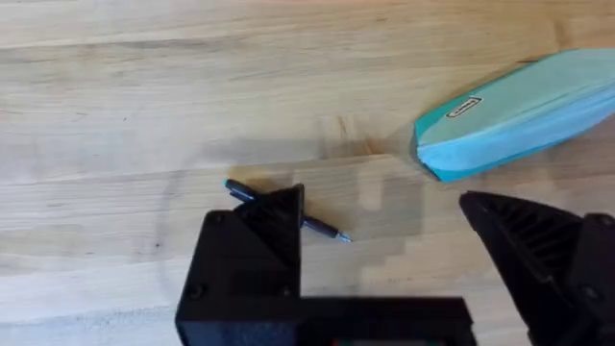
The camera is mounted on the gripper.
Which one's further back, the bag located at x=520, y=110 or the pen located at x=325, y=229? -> the pen
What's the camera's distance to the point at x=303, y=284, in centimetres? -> 36.9 centimetres
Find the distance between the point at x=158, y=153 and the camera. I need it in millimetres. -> 363 millimetres
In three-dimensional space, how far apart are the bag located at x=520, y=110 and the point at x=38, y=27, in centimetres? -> 47.1 centimetres
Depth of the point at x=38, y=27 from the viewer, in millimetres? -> 359 millimetres
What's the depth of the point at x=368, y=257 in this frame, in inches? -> 14.8 inches
